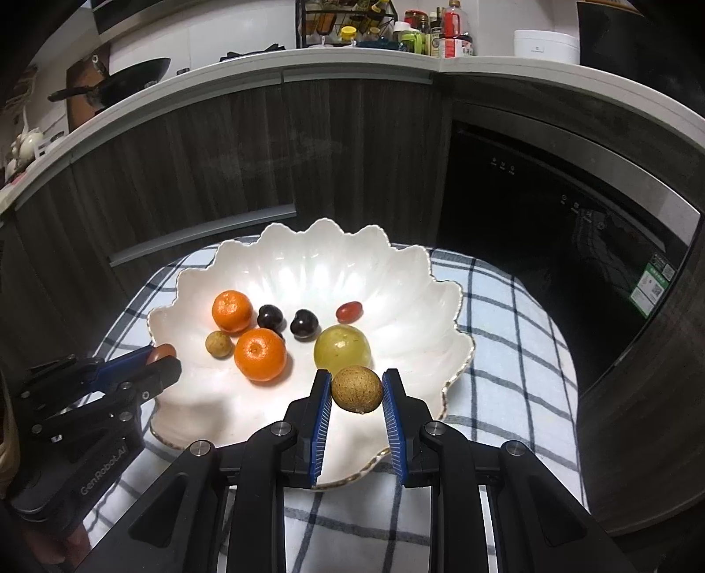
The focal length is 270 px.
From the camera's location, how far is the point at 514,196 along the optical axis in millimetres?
443

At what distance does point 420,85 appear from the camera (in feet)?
1.62

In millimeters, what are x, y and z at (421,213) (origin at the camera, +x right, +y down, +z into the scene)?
(194, -271, 762)

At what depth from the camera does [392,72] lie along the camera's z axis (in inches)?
18.06

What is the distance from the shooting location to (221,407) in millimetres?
205

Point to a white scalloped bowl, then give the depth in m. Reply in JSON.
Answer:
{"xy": [396, 273], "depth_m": 0.281}

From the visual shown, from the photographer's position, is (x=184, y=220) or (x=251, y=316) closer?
(x=251, y=316)

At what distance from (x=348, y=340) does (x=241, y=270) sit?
0.17 metres

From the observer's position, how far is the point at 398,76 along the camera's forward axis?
468mm

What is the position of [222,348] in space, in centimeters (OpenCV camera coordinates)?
(-13.0, 4.3, 23.8)

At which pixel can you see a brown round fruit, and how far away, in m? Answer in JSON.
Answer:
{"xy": [356, 388], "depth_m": 0.109}

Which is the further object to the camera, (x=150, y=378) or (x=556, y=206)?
(x=556, y=206)

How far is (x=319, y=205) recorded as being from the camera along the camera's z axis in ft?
2.18

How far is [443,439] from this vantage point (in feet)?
0.24

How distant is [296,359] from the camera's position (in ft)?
0.82

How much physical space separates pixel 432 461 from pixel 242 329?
24.3cm

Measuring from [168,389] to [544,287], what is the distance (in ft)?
1.92

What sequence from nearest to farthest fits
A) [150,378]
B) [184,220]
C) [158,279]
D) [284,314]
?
[150,378] < [284,314] < [158,279] < [184,220]

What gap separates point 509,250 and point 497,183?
5.76 inches
